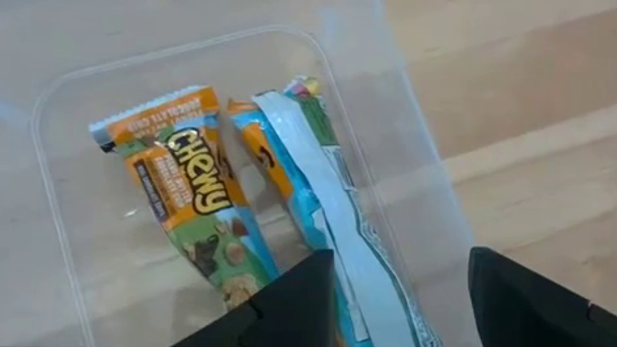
How far apart are the surface at (170, 24) and the surface at (364, 8) in real space, point to point, in inches? Round it. Just the number.
3
What is the distance between the camera and the surface at (527, 156), in inches? Round it. Just the number.
7
Nearer to camera: the surface at (153, 8), or the surface at (185, 105)?
surface at (185, 105)
What's the range from the camera to the surface at (364, 8), in inches? Round it. Just the number.
8
What's the z-distance of the surface at (170, 24) from the camera, in inches? Round it. Just the number.
8
